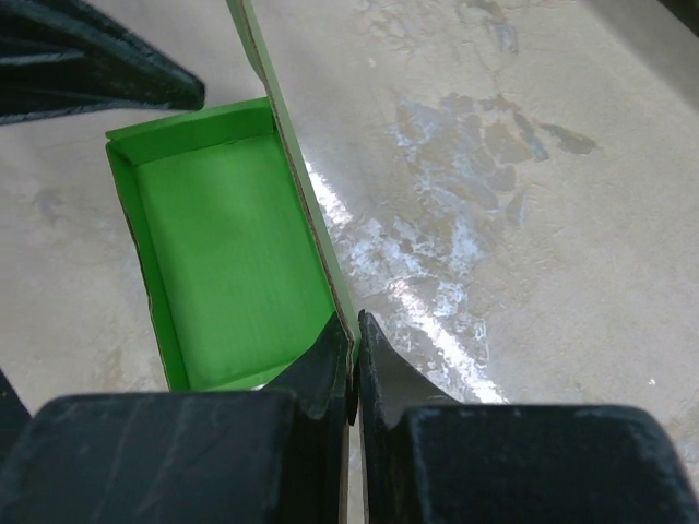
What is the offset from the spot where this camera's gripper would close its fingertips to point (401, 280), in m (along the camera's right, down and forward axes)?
(0.025, -0.012, 0.086)

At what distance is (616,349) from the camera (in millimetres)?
228

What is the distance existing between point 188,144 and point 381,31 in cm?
13.6

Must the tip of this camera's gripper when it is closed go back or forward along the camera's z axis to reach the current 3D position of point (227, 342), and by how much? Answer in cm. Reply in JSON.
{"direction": "forward", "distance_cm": 5.6}

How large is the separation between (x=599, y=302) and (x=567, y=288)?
0.061ft

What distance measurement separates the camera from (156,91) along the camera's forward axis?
14.1cm

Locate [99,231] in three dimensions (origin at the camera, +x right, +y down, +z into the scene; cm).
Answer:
(-14.6, -2.1, 24.1)

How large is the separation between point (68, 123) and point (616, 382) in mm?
343

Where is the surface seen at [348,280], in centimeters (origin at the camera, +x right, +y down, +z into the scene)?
(-0.5, 0.6, 23.5)

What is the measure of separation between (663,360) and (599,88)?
15.9 centimetres

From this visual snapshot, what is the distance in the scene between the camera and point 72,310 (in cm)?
23.4

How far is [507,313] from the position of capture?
232 millimetres

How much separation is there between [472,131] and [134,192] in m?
0.19

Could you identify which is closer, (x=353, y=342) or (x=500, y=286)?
(x=353, y=342)

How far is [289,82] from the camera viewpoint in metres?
0.25

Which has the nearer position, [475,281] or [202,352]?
[202,352]

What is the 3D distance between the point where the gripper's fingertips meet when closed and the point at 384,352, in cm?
4.7

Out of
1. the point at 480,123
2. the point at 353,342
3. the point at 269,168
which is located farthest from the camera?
the point at 480,123

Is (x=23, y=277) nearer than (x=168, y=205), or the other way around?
(x=168, y=205)

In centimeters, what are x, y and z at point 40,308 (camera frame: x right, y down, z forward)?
(-17.6, 2.2, 23.5)

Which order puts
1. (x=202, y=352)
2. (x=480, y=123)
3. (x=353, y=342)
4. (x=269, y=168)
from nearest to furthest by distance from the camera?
(x=353, y=342), (x=202, y=352), (x=269, y=168), (x=480, y=123)

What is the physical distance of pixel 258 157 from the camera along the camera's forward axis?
0.22 metres

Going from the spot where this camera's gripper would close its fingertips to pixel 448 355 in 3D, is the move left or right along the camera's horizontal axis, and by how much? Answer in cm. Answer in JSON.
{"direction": "right", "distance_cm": 4.9}

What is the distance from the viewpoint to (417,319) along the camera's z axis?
232mm

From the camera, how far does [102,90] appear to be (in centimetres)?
13.8

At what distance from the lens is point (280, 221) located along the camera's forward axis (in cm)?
21.9

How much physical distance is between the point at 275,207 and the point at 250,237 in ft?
0.07
